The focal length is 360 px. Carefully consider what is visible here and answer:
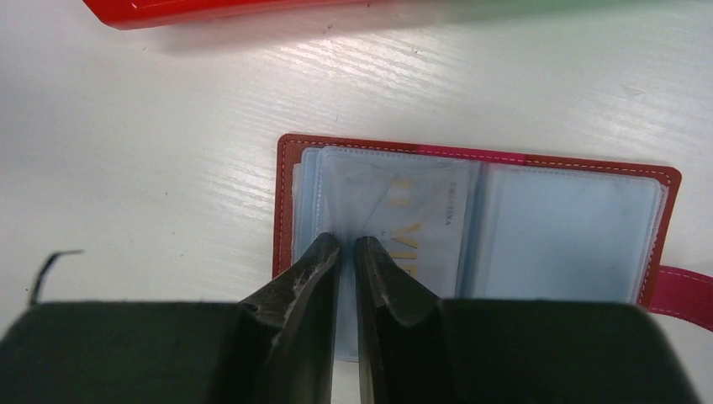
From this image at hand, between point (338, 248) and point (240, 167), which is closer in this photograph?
point (338, 248)

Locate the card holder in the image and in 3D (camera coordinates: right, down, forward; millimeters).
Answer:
[471, 155], at (48, -19, 149)

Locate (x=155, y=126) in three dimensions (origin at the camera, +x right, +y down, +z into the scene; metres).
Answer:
(-0.089, -0.033, 0.161)

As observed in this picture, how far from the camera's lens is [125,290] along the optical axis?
180 mm

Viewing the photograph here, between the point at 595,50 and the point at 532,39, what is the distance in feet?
0.079

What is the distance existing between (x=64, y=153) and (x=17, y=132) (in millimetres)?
24

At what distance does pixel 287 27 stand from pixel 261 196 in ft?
0.236

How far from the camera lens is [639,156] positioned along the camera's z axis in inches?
5.67

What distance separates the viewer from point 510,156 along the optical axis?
5.81 inches

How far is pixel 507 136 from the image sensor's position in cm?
14.7

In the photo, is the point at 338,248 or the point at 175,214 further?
the point at 175,214

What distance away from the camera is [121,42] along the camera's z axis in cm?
15.4

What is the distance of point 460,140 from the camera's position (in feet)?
0.491

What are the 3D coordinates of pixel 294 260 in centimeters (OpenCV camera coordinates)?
(-2.7, 2.7, 16.5)

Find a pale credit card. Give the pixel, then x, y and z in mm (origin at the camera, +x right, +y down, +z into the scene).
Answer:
[421, 228], at (28, 12, 152)

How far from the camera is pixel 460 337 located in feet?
0.106

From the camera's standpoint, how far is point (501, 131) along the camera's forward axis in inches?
5.80

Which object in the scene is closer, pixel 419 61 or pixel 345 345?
pixel 419 61

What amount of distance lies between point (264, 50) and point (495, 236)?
12.3cm
